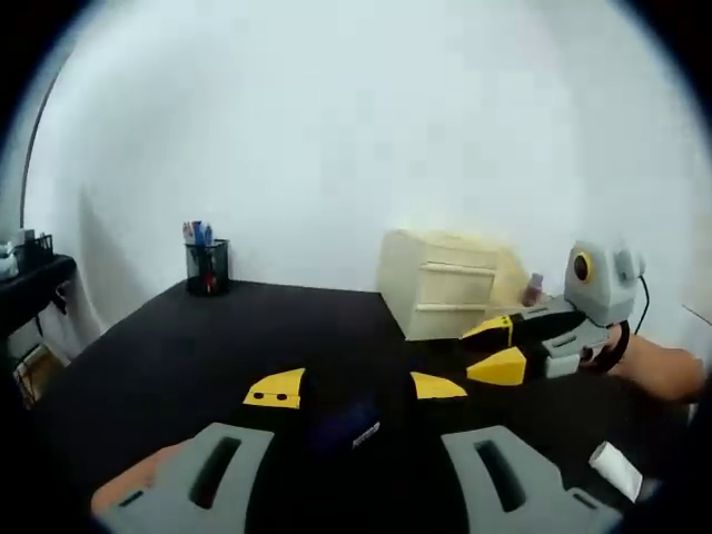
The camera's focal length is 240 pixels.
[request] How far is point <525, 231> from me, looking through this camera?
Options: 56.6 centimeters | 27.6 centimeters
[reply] 56.6 centimeters
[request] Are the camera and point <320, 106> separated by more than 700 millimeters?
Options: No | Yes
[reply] No
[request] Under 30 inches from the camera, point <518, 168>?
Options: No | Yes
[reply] Yes
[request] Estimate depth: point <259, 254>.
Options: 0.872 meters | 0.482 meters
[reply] 0.482 meters
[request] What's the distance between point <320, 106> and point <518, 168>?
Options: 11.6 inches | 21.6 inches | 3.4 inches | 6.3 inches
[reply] 21.6 inches
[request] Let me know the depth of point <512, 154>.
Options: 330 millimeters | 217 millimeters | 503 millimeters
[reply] 503 millimeters
